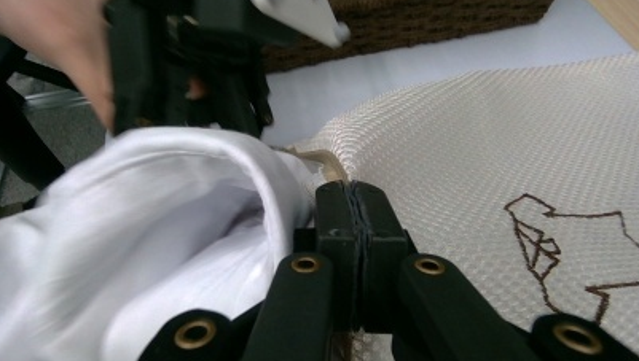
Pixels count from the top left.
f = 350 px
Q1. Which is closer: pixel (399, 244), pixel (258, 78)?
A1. Pixel (399, 244).

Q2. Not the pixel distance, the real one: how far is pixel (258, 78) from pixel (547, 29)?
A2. 0.306 m.

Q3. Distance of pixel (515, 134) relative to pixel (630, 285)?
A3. 0.111 m.

